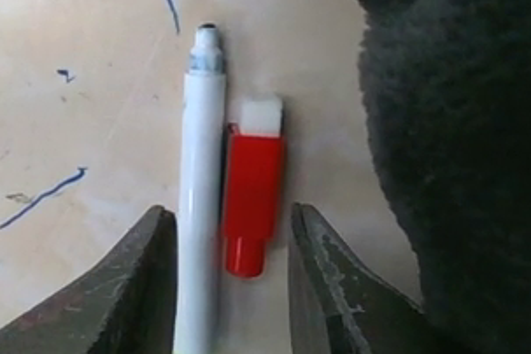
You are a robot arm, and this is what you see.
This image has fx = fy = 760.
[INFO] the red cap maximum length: 4.1 cm
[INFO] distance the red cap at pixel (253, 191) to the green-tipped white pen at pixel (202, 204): 1.3 cm
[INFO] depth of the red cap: 16.6 cm
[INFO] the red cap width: 1.3 cm
